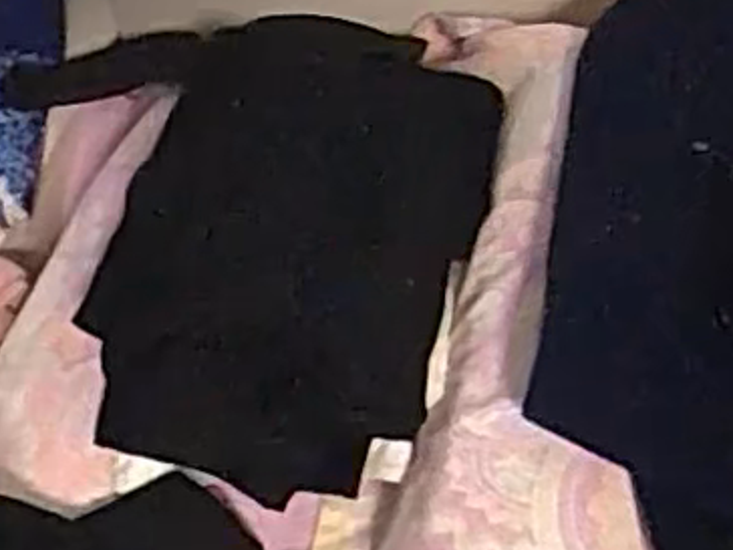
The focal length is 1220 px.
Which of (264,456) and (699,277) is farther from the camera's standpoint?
(264,456)

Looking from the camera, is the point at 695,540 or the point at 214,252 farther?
the point at 214,252

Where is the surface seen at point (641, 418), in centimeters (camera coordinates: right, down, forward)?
(10.8, 5.6, 48.9)

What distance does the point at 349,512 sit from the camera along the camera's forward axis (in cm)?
55.8

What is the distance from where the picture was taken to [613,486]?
1.612 ft

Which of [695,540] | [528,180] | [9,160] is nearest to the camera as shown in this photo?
[695,540]

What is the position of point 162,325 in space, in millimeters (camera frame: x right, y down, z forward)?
(-94, 23, 555)

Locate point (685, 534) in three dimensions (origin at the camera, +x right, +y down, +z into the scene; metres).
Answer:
(0.124, 0.101, 0.484)

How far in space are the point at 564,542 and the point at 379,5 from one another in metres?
0.335

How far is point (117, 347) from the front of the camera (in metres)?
0.552

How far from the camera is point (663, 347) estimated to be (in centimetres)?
49.3

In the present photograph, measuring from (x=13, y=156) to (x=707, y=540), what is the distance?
1.469 ft

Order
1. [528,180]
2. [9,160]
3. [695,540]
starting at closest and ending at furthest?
[695,540] → [528,180] → [9,160]

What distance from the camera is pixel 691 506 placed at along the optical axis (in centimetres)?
48.4

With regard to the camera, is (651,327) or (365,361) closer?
(651,327)

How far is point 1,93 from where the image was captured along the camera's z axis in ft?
2.426

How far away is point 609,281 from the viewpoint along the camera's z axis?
51.0 cm

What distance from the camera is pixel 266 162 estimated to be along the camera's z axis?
0.576 meters

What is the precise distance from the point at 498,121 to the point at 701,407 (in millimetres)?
165

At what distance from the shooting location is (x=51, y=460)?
22.03 inches

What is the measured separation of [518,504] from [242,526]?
0.425ft

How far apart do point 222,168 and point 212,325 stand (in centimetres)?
7.7

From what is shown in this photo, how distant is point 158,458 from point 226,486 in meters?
0.033
